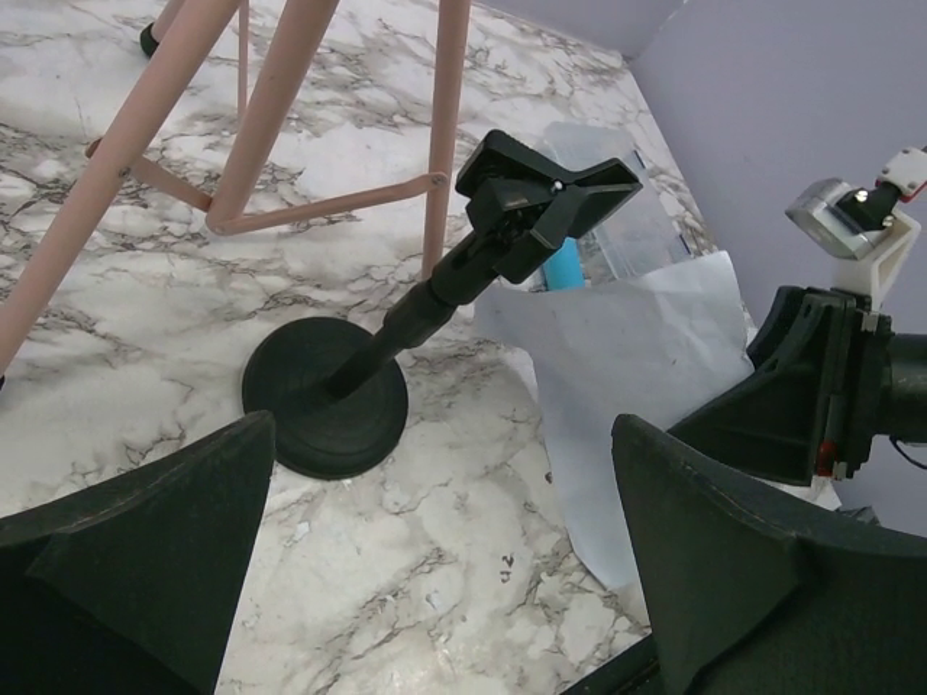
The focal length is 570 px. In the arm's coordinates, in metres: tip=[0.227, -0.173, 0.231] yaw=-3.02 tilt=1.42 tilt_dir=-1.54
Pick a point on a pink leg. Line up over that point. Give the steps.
Pink leg: at (181, 54)
Where the gripper would land: (241, 557)
Gap right in the image ≈ -0.089 m
Gap up in the image ≈ 0.126 m
Image right, in the arm's axes = (cos(yaw), sin(yaw)) = (cos(-3.02), sin(-3.02)) = (-0.993, -0.121)
Image up, in the arm's axes = (-sin(yaw), cos(yaw)) = (0.121, -0.993)
Move = gap right * image right + gap up * image up = -0.089 * (-0.993, -0.121) + 0.126 * (0.121, -0.993) = (0.104, -0.114) m
Goal = tip + move = (0.227, -0.173) + (0.104, -0.114) = (0.331, -0.287) m
Length of the move = sqrt(0.104^2 + (-0.114)^2) = 0.154 m
Lined up before moving (within 0.02 m)? 0.154 >= 0.02, so no
